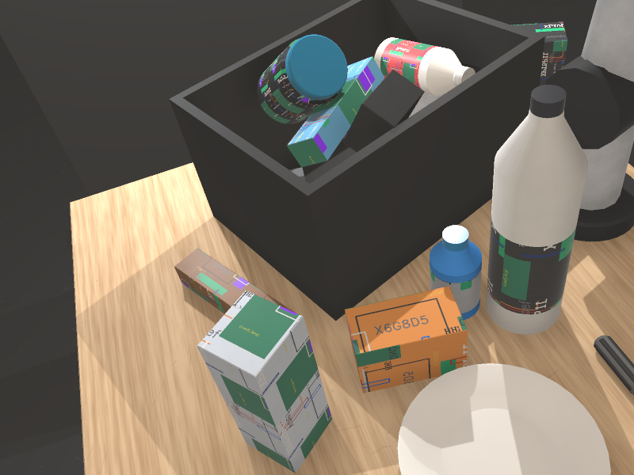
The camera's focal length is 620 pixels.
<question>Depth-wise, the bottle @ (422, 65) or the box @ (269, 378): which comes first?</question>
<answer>The box.</answer>
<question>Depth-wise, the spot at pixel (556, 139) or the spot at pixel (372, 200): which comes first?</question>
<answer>The spot at pixel (556, 139).</answer>
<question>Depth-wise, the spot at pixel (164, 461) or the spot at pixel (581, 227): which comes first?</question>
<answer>The spot at pixel (164, 461).</answer>
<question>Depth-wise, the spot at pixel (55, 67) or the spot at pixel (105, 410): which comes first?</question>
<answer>The spot at pixel (105, 410).</answer>
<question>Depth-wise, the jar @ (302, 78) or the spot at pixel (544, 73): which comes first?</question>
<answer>The jar @ (302, 78).</answer>
